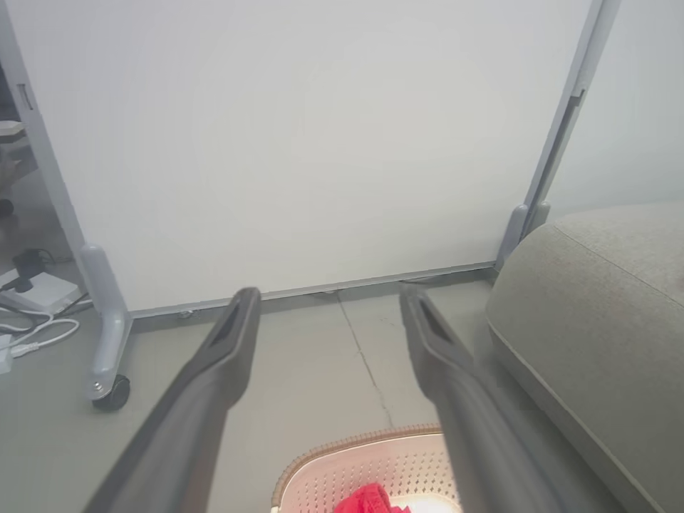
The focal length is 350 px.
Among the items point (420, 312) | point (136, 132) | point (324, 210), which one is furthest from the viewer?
point (324, 210)

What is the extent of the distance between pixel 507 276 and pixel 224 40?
606 millimetres

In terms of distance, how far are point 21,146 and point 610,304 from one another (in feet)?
5.92

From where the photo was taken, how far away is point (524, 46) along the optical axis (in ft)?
2.20

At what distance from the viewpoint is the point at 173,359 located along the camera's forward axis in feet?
2.34

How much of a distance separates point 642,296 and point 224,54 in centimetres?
66.9

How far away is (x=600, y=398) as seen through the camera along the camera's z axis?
46.2cm

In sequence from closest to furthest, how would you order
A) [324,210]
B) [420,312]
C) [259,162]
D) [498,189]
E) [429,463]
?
1. [420,312]
2. [429,463]
3. [259,162]
4. [324,210]
5. [498,189]

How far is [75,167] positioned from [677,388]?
34.51 inches

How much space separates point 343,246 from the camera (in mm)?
789

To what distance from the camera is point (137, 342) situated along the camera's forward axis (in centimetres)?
74.9

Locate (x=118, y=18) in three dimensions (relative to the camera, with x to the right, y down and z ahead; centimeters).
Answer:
(-30.7, -32.9, 47.1)

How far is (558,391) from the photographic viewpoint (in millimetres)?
527

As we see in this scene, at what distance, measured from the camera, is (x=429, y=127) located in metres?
0.70

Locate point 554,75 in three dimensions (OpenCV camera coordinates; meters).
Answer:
(0.441, -0.376, 0.723)

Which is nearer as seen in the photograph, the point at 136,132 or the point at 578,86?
the point at 136,132

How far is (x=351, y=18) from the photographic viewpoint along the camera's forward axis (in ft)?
1.84

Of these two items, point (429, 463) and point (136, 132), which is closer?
point (429, 463)

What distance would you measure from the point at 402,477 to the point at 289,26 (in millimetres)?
690

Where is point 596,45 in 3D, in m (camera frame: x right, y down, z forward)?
(0.527, -0.437, 0.714)

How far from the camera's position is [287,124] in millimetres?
615

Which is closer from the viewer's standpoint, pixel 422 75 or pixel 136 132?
pixel 136 132

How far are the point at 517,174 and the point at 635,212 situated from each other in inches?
11.75
